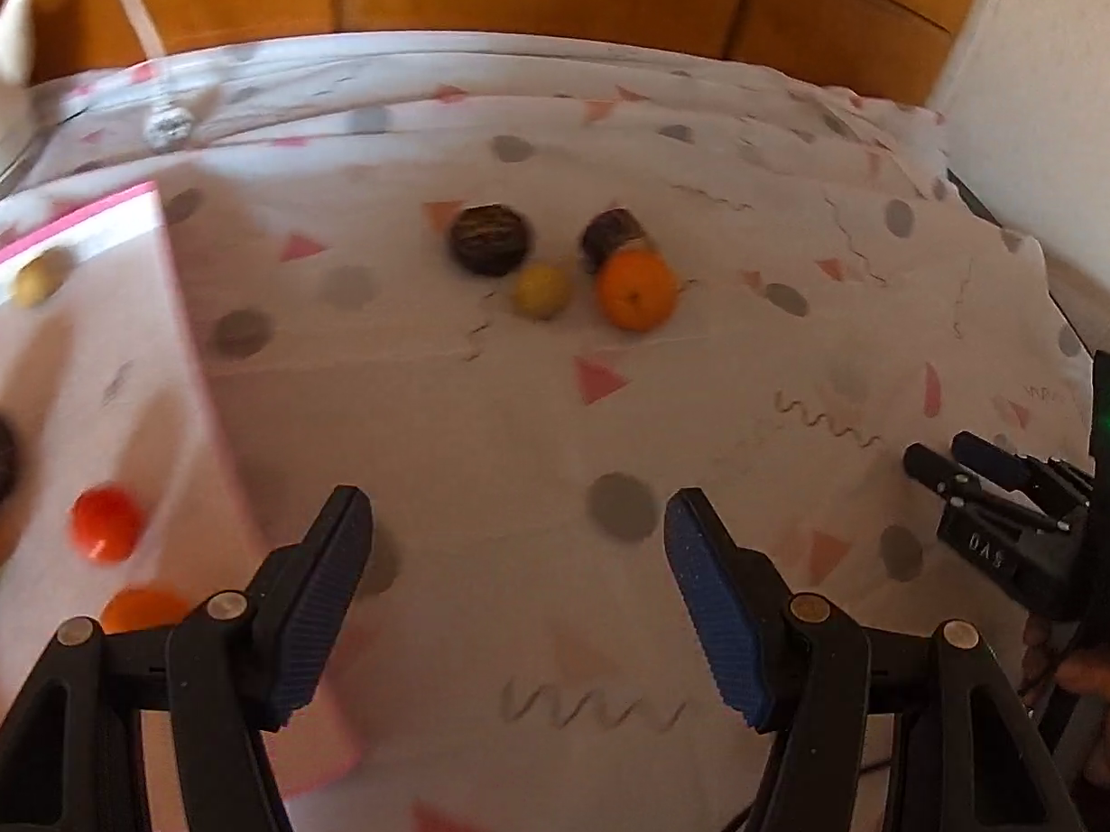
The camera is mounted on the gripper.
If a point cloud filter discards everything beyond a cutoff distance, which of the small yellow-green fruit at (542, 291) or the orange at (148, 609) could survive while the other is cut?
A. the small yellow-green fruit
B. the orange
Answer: B
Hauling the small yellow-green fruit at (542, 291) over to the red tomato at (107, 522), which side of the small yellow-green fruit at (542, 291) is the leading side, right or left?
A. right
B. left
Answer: B
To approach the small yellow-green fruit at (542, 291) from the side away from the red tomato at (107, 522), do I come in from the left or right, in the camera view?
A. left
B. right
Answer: B
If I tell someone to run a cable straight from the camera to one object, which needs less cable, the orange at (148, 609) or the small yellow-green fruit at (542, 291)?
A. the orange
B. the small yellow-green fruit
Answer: A
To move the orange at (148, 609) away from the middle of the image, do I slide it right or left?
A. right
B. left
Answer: B
